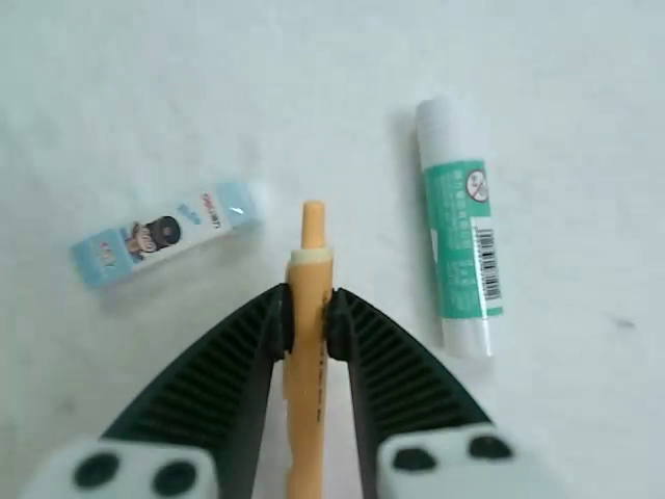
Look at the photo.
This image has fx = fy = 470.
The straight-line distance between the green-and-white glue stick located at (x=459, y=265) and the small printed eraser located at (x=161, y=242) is 102 millimeters.
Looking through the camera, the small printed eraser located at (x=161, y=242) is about 159 millimeters away.
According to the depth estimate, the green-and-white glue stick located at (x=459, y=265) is 160 millimeters from the camera.
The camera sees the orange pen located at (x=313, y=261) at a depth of 129 millimeters.
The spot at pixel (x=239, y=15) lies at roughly 170 millimeters from the camera.
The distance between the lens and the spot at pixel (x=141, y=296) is 170 millimeters.
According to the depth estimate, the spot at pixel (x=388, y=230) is 169 millimeters from the camera.
